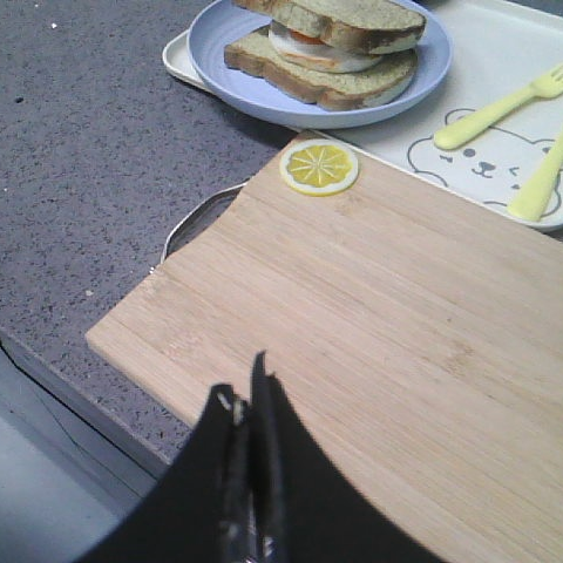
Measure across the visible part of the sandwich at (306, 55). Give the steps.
Actual size ~ 16.1 cm
Edges: (224, 55), (415, 55)
Size in the image = 415 - 224 = 191 px
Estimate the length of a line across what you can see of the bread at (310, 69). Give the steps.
Actual size ~ 15.6 cm
Edges: (225, 55), (406, 85)
Size in the image = sqrt((406 - 225)**2 + (85 - 55)**2) = 183 px
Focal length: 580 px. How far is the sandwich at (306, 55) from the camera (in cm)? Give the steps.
Distance = focal length * actual size / size in the image = 580 * 16.1 / 191 = 48.9 cm
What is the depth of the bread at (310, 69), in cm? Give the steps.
Distance = focal length * actual size / size in the image = 580 * 15.6 / 183 = 49.4 cm
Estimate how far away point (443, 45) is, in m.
0.49
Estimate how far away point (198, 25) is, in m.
0.52
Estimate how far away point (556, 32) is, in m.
0.54
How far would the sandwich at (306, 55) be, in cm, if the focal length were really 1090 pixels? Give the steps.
Distance = focal length * actual size / size in the image = 1090 * 16.1 / 191 = 91.9 cm
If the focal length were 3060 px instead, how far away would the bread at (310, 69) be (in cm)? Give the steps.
Distance = focal length * actual size / size in the image = 3060 * 15.6 / 183 = 260.9 cm
